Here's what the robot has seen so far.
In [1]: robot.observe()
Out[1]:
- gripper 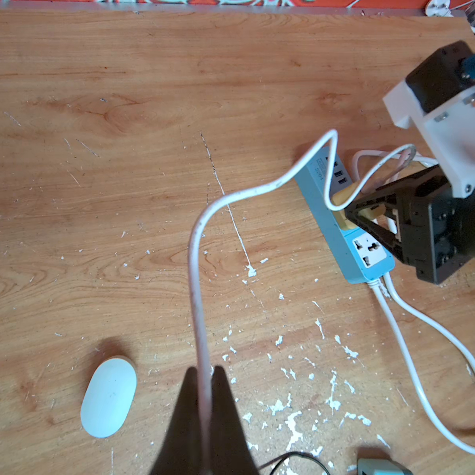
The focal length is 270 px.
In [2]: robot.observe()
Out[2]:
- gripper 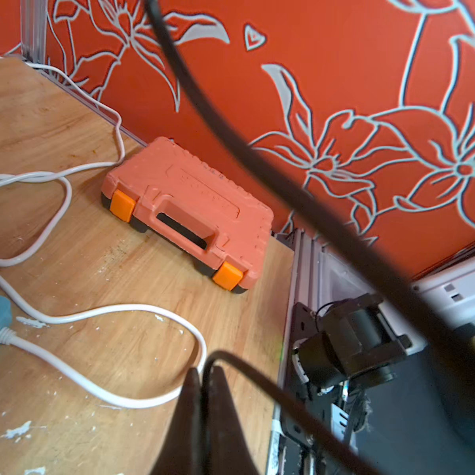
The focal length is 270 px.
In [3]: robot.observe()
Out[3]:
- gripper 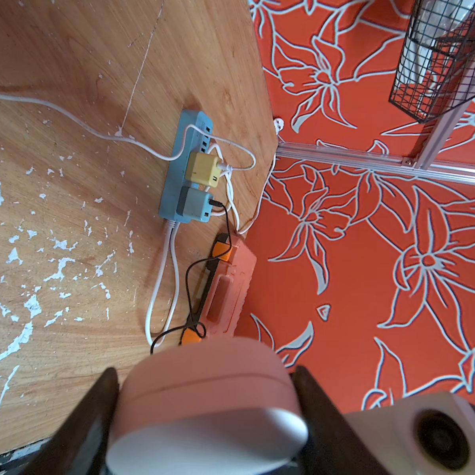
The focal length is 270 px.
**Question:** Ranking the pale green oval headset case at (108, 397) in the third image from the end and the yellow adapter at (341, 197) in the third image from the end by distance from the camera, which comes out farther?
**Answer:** The yellow adapter sits farther back.

